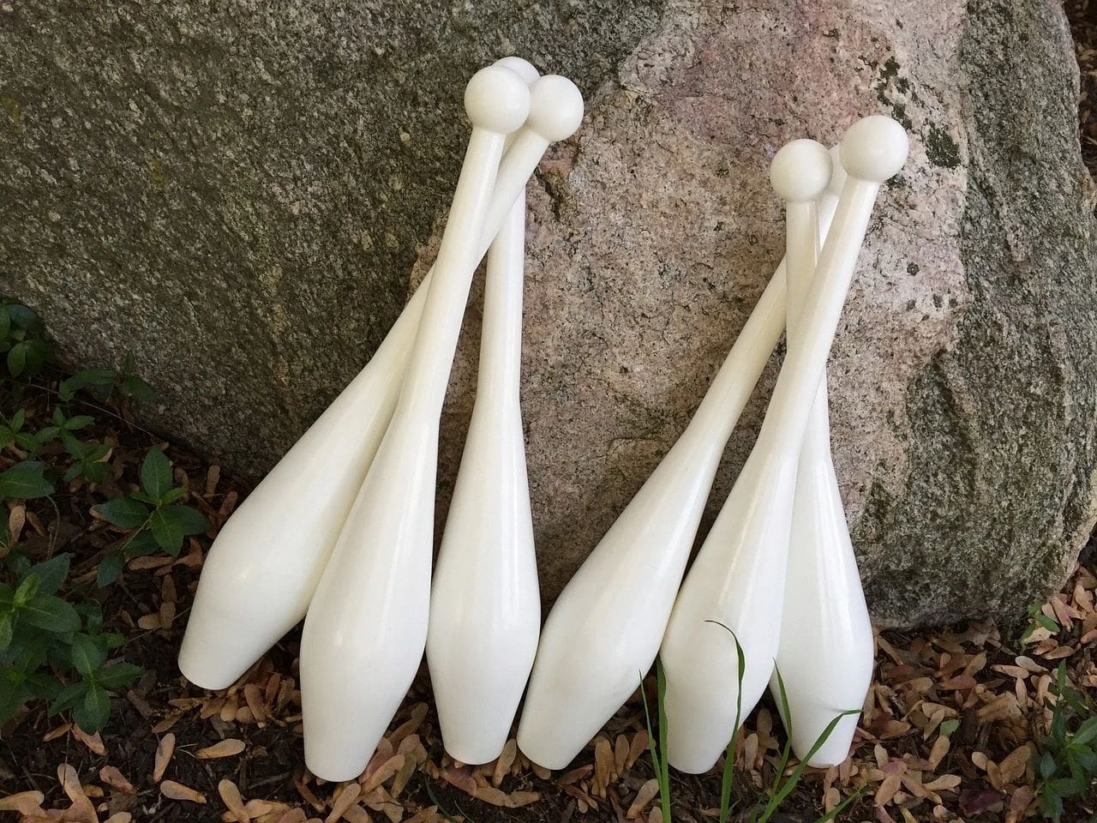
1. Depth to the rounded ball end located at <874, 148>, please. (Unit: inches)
36.4 in.
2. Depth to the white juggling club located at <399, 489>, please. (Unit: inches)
38.1 in.
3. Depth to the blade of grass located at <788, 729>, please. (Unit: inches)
40.1 in.
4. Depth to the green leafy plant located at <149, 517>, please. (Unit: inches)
40.8 in.
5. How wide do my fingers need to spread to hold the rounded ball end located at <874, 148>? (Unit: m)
0.046 m.
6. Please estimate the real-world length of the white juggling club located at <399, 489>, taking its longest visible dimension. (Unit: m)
0.510 m.
